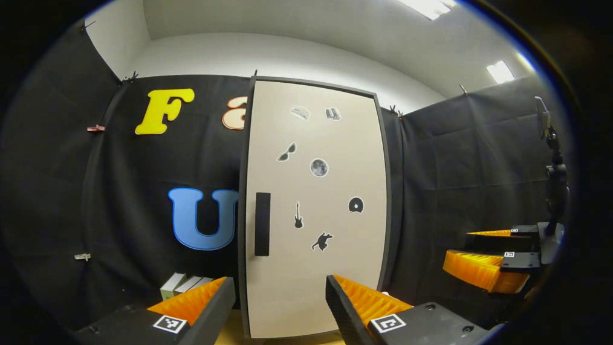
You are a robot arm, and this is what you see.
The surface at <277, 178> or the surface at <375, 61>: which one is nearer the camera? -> surface at <277, 178>
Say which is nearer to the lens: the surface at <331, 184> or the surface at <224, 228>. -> surface at <331, 184>
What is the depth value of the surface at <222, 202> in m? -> 0.790
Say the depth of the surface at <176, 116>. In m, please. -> 0.758
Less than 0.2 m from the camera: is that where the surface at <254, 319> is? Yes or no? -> no
